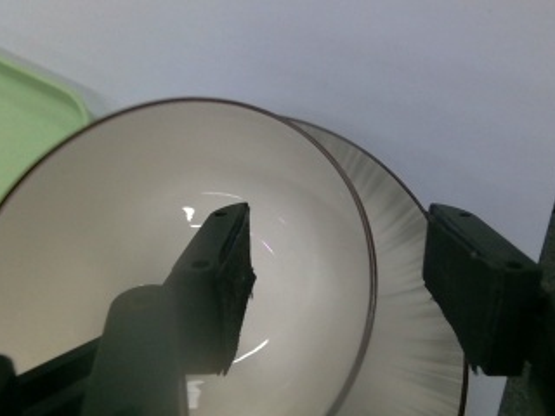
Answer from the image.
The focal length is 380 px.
Camera distance of pixel (519, 236)? (in millimetres) Just the number. 174
Find the distance between pixel (372, 35) and the camera. (in millimetres) Just the number. 219
Depth of pixel (167, 59) from the viewer? (in millimetres) Just the number. 224
